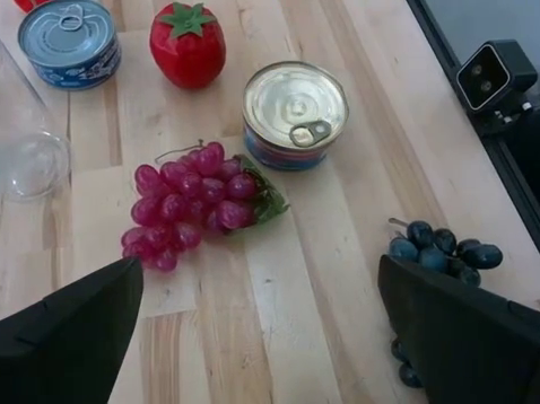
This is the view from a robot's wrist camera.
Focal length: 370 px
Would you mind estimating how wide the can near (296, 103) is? around 8.2 cm
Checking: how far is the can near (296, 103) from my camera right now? around 29.2 cm
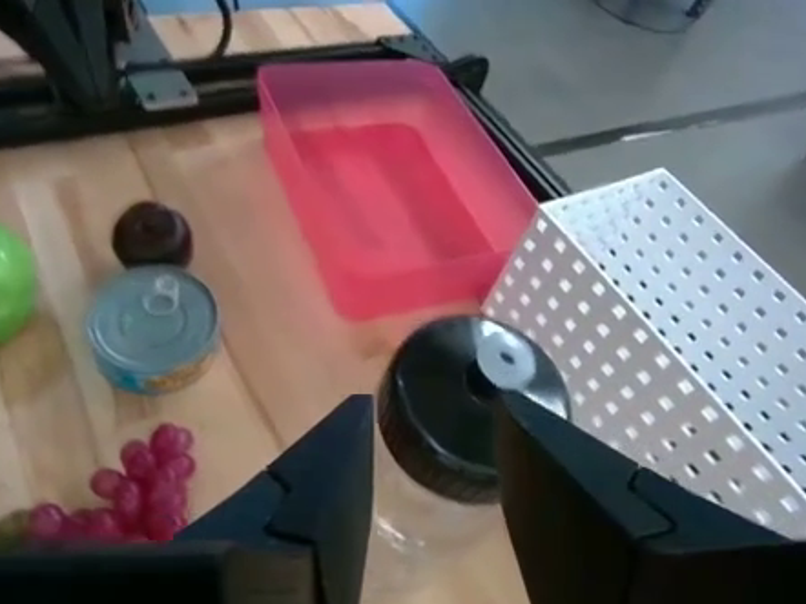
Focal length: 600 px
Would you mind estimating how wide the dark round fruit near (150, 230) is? around 5.2 cm
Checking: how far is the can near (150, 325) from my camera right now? around 38.7 cm
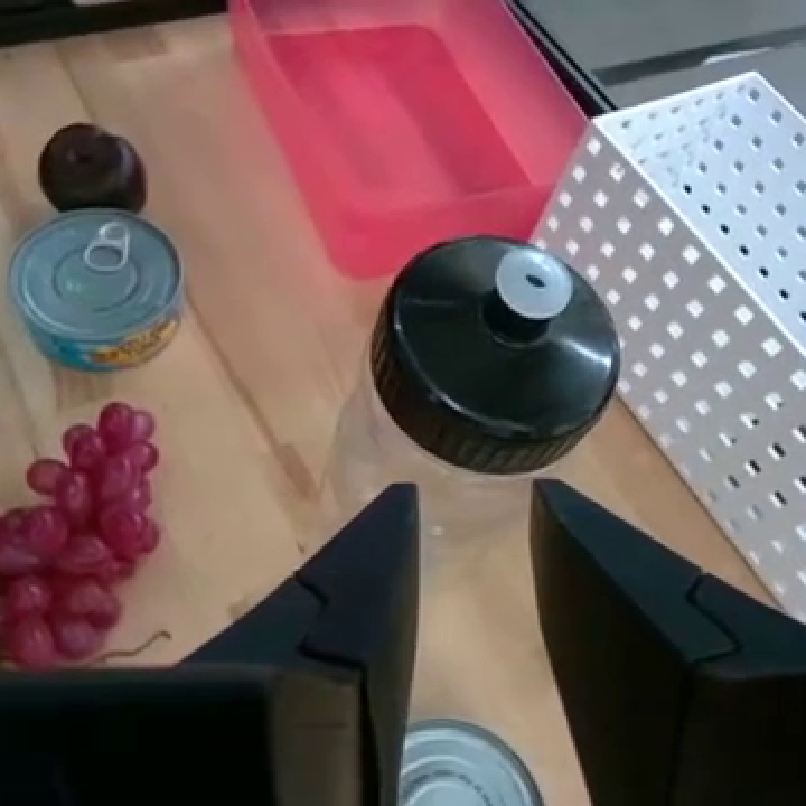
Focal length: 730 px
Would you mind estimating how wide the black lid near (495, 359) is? around 6.2 cm
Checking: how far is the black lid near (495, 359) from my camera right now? around 18.5 cm
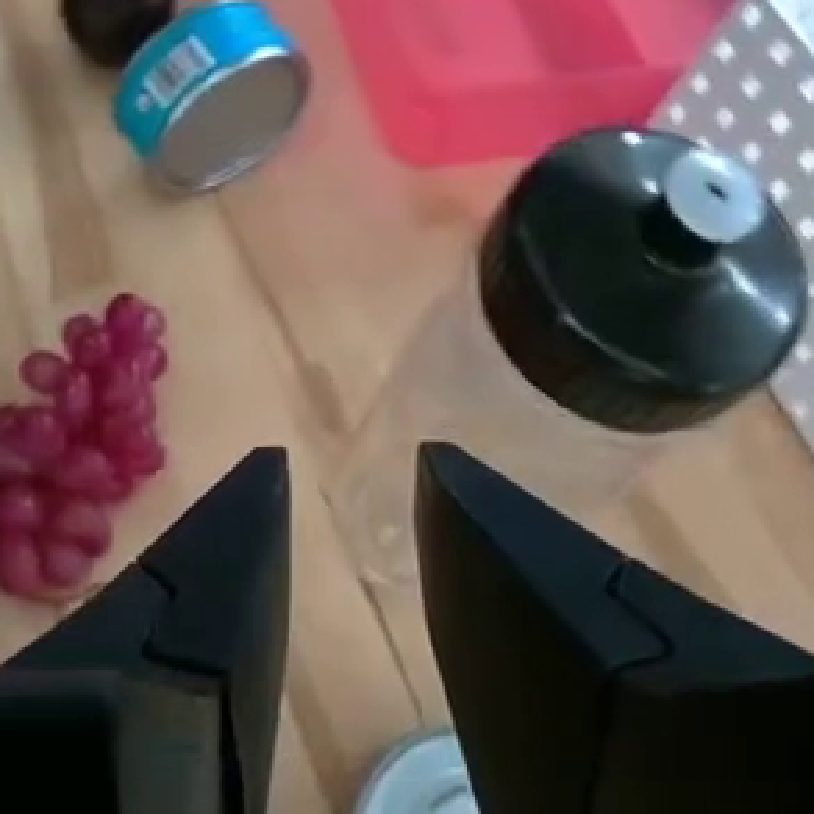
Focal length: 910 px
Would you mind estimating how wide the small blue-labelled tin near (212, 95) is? around 7.6 cm
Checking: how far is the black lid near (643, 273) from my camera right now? around 18.0 cm
